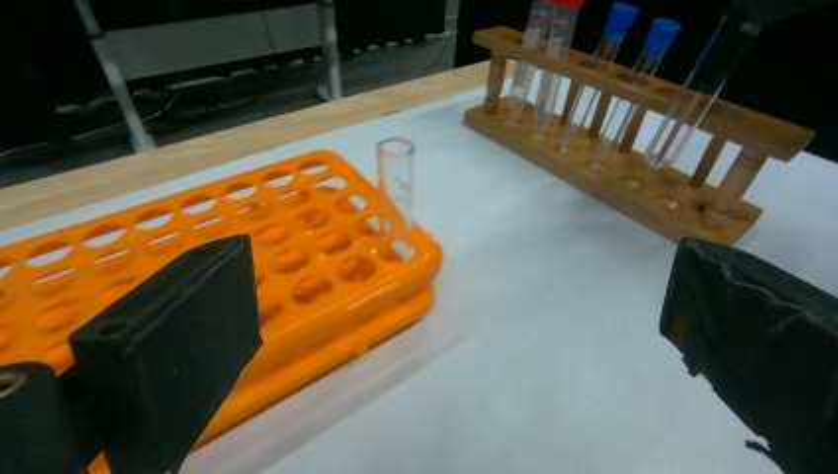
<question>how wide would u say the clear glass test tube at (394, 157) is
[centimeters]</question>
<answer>Roughly 1.4 centimetres.</answer>
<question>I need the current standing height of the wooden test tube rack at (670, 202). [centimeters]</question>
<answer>It stands 8.5 centimetres high.</answer>
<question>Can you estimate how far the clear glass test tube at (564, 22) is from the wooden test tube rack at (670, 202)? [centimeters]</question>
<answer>I get 14.9 centimetres.</answer>
